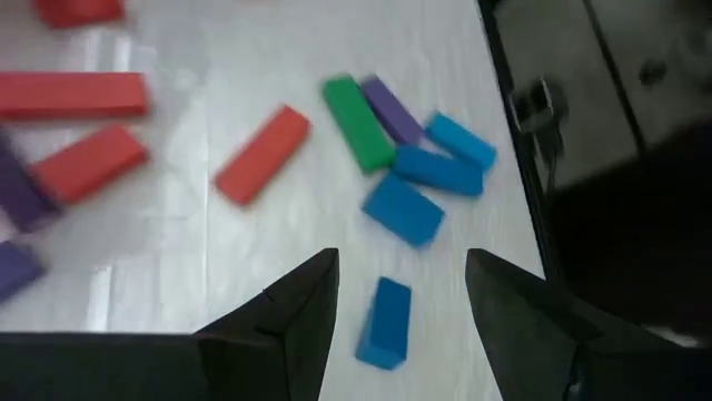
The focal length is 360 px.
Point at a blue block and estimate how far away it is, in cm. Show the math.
Position in the image: (383, 323)
Endpoints: (376, 366), (403, 285)
Size in the image = √((403 − 376)² + (366 − 285)²) = 85 px
Physical size ≈ 6.3 cm
Depth = focal length × physical size / size in the image = 360 × 6.3 / 85 = 26.7 cm
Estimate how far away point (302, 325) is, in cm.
7.0
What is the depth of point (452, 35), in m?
0.41
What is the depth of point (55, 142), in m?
0.25
